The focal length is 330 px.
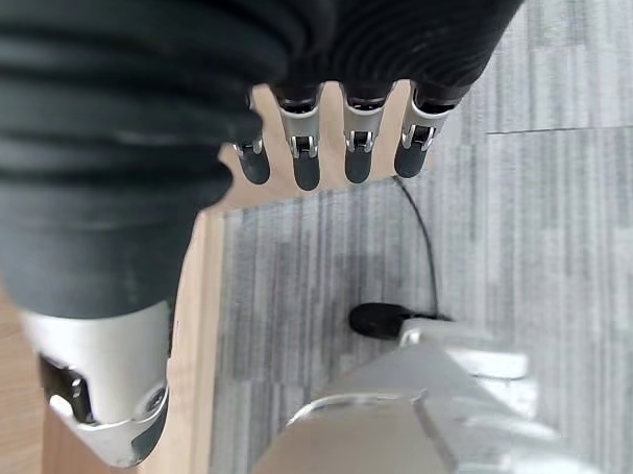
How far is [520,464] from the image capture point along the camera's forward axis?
16.0 centimetres

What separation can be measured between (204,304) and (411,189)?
1.485 feet

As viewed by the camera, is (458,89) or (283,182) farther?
(283,182)

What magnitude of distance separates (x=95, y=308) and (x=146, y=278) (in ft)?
0.034

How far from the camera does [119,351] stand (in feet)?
0.221

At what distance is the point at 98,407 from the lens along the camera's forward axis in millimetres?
72

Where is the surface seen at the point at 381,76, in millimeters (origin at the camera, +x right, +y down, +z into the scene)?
(16, -40, 85)

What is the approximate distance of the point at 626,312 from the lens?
1.840 feet

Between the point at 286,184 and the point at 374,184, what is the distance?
0.187 meters

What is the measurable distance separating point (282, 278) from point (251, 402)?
25.2cm

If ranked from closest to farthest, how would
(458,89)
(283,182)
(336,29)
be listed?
(336,29) → (458,89) → (283,182)

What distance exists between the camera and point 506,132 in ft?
2.042

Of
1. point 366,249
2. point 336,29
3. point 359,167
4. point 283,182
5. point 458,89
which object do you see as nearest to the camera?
point 336,29

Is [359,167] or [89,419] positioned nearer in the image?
[89,419]

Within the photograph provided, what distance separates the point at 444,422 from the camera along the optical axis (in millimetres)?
162

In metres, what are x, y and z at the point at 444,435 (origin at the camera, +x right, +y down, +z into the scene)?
(0.059, 0.092, 0.151)

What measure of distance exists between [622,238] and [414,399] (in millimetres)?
600

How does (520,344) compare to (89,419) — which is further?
(520,344)

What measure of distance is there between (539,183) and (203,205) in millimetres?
680

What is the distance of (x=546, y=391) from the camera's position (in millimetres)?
562

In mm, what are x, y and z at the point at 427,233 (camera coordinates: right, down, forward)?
(204, -5, 626)

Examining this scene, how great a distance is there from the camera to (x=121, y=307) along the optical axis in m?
0.063

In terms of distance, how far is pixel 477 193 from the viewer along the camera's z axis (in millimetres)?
620
